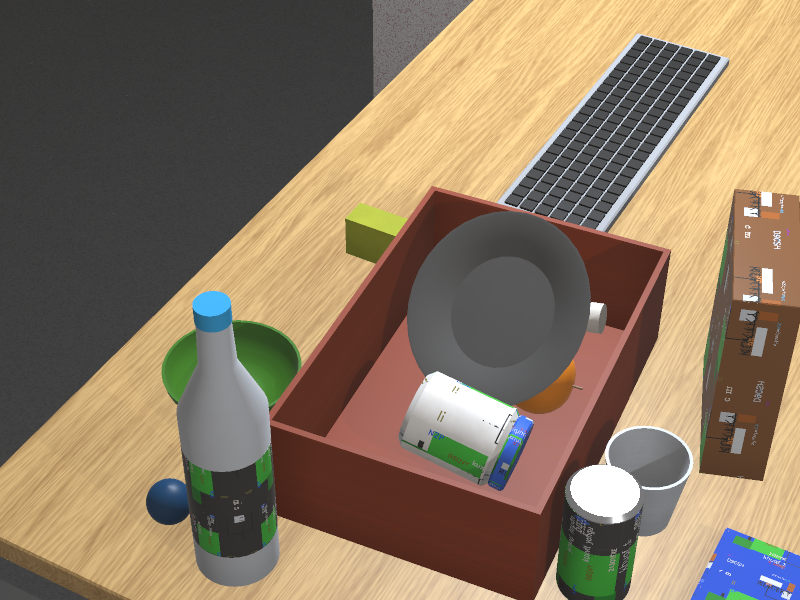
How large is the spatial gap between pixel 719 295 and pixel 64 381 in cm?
167.7

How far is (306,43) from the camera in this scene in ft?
12.297

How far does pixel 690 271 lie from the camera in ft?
5.522

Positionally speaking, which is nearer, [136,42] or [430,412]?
[430,412]

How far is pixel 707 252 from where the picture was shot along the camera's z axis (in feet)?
5.605

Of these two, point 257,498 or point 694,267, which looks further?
point 694,267

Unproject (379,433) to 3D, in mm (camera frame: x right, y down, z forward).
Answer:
(-20, 131, 1491)

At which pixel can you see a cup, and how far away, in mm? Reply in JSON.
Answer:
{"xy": [653, 469], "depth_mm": 1417}

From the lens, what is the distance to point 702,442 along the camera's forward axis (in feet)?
4.786

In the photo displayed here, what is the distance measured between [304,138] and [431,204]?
74.05 inches

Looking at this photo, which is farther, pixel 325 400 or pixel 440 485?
pixel 325 400

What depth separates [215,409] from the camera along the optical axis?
48.13 inches

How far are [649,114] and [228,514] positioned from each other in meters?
0.855

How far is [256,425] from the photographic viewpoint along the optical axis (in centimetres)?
124.2

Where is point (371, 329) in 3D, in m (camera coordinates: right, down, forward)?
(-0.029, 0.030, 1.527)

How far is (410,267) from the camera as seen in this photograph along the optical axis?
1.589m

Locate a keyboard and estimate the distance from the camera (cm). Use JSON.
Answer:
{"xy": [616, 134], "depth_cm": 185.2}

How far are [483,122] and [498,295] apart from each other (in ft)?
1.510

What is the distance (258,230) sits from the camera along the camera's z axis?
68.37 inches
